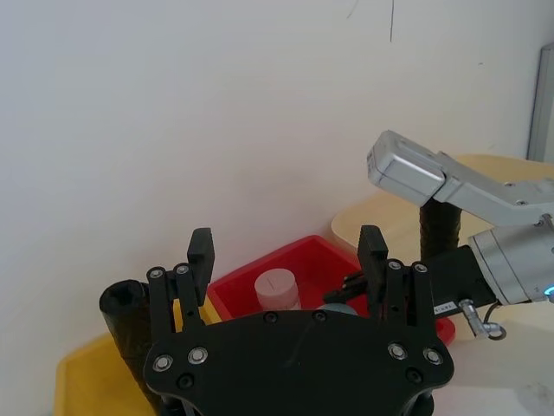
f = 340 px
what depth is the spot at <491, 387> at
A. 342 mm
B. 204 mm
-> A
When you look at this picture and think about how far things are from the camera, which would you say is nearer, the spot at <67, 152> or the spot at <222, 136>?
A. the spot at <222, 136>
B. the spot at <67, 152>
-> B
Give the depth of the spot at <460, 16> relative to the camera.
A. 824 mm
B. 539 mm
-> B
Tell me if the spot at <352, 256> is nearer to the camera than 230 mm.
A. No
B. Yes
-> A
